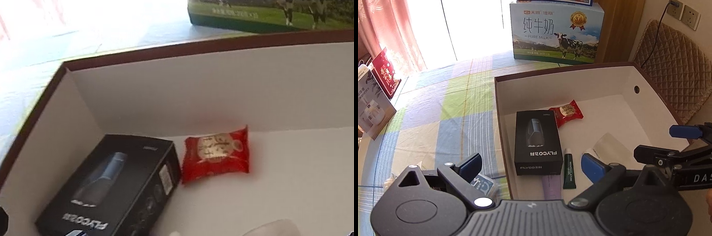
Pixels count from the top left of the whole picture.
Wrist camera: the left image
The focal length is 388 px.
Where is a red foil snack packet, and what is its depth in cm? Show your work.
Position in the image: (215, 154)
Endpoints: (182, 161), (248, 149)
Size in the image = sqrt((248 - 182)^2 + (161 - 149)^2) = 67 px
True size ≈ 6.4 cm
Depth = focal length * true size / size in the image = 388 * 6.4 / 67 = 37.1 cm
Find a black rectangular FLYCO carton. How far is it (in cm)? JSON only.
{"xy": [110, 197], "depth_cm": 31.1}
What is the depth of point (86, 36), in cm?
65.0
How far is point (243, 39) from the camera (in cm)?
32.2
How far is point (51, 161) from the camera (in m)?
0.340
